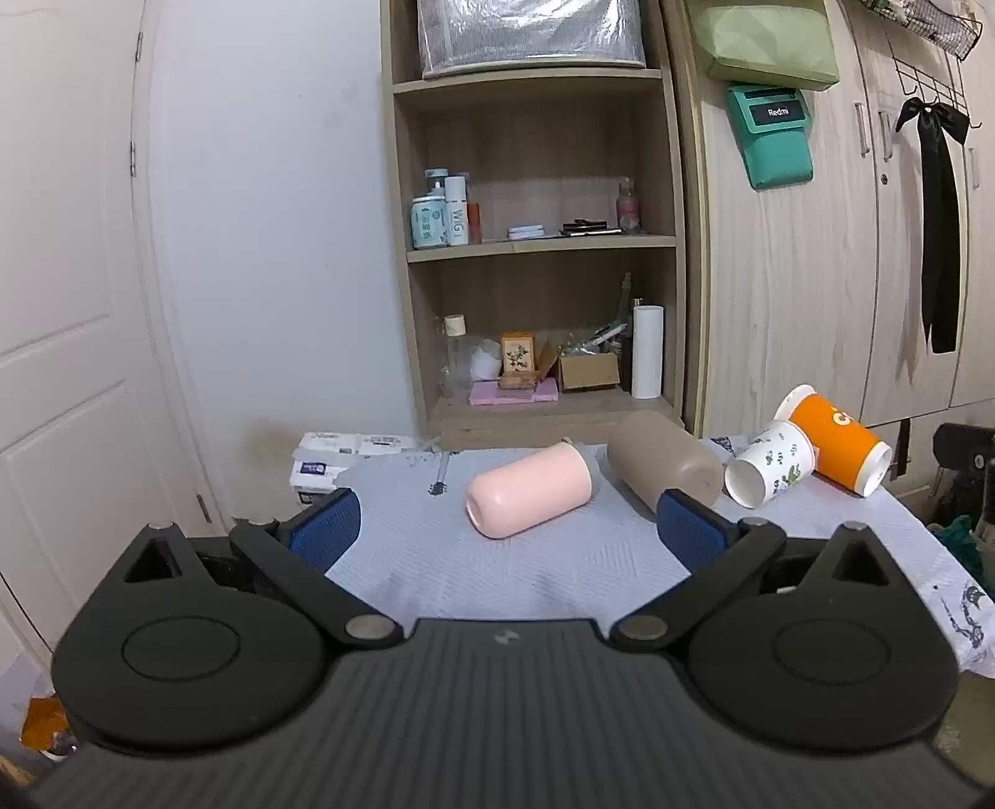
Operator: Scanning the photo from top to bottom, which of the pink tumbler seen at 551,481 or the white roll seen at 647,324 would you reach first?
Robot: the white roll
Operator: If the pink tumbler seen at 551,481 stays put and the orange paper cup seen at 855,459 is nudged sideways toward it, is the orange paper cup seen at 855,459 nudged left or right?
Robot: left
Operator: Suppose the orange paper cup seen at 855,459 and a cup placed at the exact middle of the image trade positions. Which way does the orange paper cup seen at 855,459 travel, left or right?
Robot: left
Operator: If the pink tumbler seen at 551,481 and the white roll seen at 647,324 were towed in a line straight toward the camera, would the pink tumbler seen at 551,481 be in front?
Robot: yes
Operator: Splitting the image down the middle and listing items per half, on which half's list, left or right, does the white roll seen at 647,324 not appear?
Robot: left
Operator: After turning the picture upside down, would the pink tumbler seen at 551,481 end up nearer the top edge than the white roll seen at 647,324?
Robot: yes
